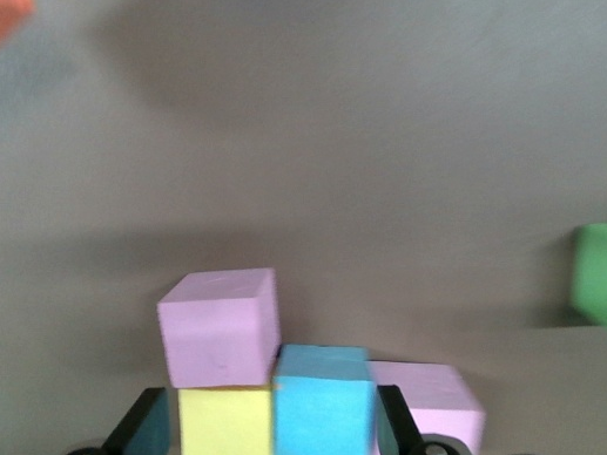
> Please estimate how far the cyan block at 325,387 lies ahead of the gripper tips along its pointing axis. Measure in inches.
around 4.6 inches
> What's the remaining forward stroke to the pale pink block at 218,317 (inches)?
around 4.6 inches
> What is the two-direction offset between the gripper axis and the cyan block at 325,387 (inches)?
right: 1.0 inches, down: 2.0 inches
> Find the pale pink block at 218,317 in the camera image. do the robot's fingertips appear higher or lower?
lower
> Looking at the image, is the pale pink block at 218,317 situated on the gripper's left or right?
left
